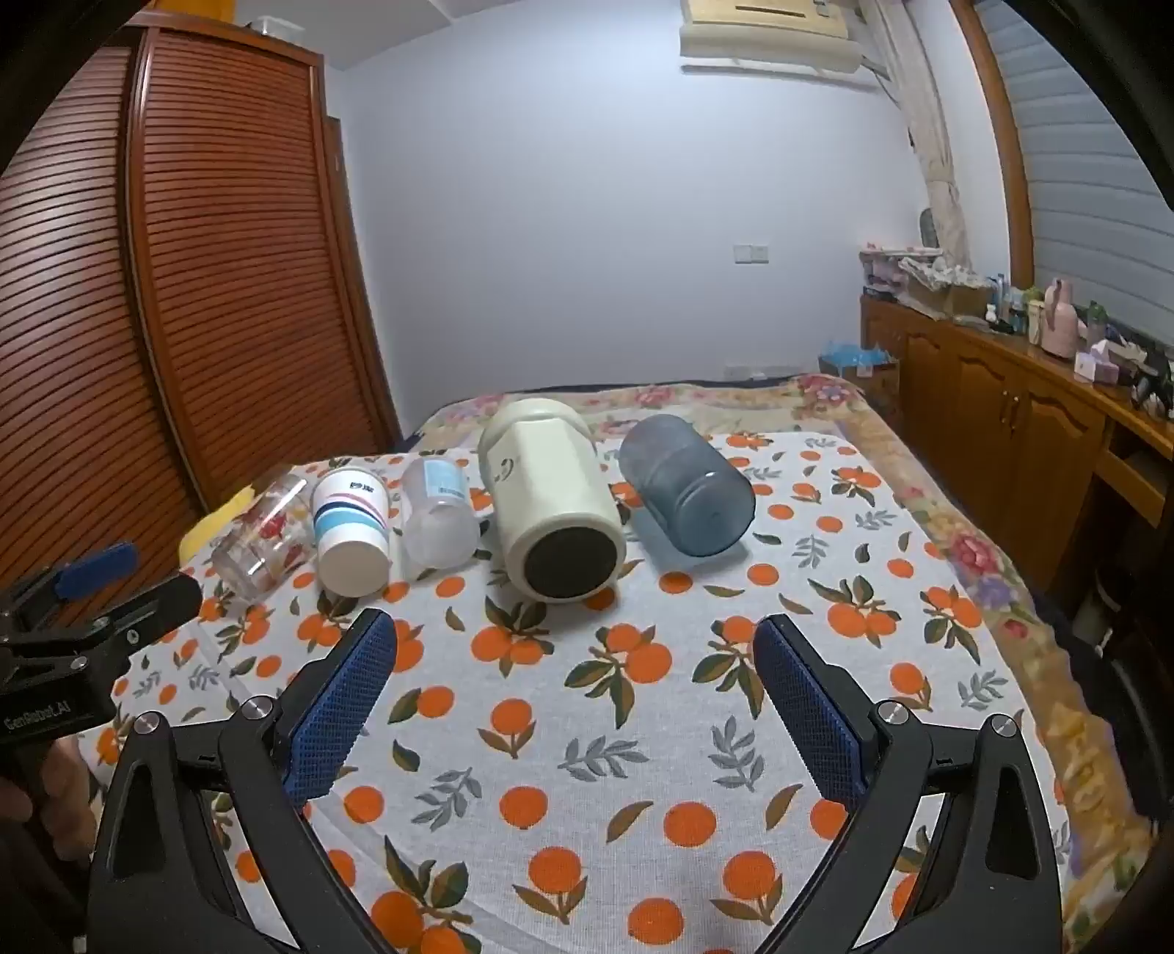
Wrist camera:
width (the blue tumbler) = 6.0 centimetres
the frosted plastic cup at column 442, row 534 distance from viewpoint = 29.7 centimetres
